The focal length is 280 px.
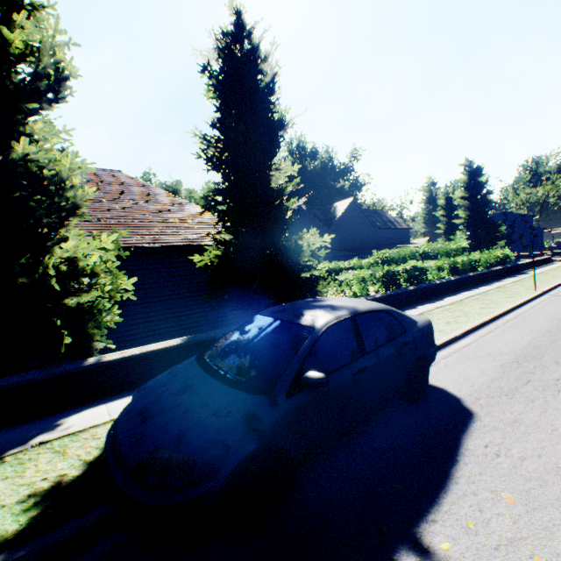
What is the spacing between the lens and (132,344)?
31.3 feet

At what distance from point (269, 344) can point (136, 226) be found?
9199 millimetres

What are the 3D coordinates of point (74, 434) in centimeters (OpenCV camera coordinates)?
(-307, 230, 419)

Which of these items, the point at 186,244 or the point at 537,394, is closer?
the point at 537,394

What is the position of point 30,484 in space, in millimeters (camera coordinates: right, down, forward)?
(-2847, 2319, 3191)

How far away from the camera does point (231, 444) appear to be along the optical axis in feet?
7.70

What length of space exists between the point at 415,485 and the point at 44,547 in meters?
3.41

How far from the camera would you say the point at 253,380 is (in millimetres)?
2922

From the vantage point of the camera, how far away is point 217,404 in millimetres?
2662

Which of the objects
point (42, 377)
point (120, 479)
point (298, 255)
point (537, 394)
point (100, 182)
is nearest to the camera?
point (120, 479)

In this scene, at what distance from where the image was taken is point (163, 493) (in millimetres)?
2141

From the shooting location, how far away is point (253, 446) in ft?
7.94

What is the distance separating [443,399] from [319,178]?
56718 mm

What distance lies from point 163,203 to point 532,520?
44.9 ft

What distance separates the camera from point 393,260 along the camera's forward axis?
903 inches

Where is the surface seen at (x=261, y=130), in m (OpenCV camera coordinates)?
(-0.56, -4.47, 8.34)

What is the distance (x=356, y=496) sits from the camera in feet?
8.89

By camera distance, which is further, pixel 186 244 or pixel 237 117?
pixel 186 244

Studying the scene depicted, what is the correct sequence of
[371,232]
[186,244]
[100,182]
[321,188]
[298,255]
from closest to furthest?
[298,255] → [186,244] → [100,182] → [371,232] → [321,188]

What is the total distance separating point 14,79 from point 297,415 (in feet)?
29.2

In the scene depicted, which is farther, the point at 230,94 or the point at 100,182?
the point at 100,182

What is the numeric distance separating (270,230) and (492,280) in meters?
16.2

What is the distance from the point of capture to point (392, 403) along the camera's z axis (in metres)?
4.37
